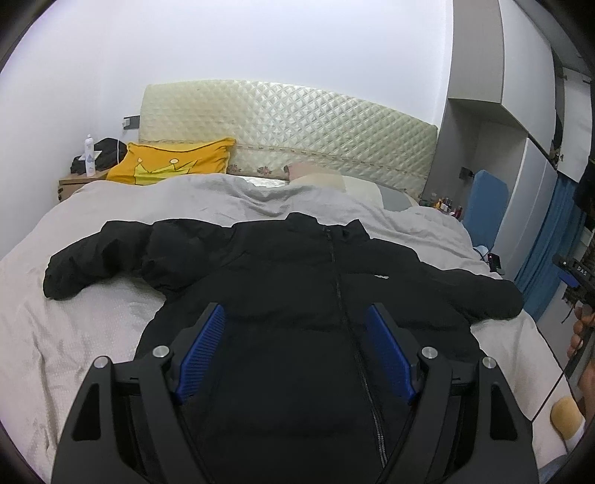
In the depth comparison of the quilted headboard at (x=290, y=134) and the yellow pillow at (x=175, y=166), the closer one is the yellow pillow.
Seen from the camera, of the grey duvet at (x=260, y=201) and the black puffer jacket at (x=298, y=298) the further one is the grey duvet.
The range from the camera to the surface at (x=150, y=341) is twenty-two centimetres.
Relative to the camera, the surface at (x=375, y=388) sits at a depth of twenty-two centimetres.
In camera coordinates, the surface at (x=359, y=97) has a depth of one hundred two centimetres.
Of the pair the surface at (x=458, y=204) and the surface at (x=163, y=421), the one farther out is the surface at (x=458, y=204).
